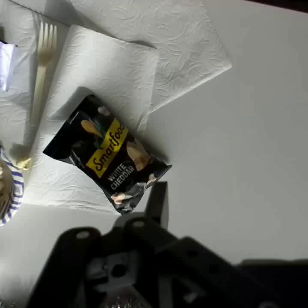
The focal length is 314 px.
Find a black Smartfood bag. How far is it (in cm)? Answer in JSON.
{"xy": [110, 154], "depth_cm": 47.3}
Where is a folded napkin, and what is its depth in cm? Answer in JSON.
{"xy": [106, 64], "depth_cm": 49.4}
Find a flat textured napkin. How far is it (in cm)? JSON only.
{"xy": [186, 40], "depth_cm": 51.6}
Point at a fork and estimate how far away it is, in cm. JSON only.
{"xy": [43, 60], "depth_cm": 46.9}
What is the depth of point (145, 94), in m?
0.518
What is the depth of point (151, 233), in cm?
11.0
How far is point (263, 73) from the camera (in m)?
0.554
